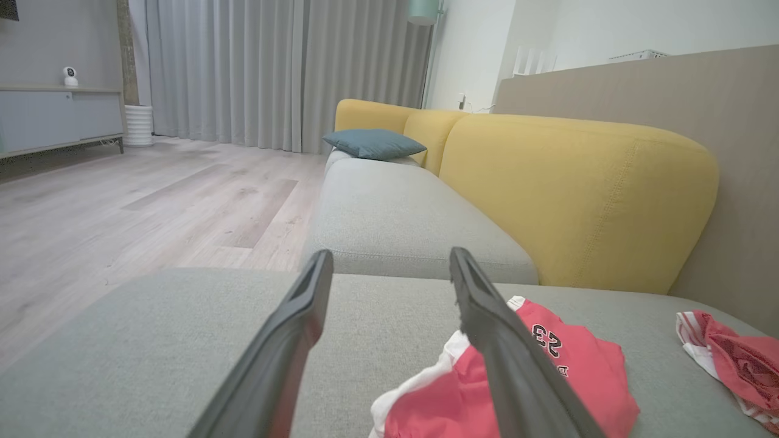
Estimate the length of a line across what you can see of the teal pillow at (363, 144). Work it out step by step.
True span: about 54.8 cm
Endpoints: (331, 144), (422, 144)
Span in pixels = 422 - 331 = 91 px
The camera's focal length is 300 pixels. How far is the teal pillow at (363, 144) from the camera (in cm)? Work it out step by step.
Distance = focal length * true span / span in pixels = 300 * 54.8 / 91 = 180.7 cm
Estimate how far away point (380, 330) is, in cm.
34.6
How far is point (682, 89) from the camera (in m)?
0.745
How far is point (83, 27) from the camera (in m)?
2.131
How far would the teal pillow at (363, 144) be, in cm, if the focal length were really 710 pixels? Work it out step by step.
Distance = focal length * true span / span in pixels = 710 * 54.8 / 91 = 427.6 cm
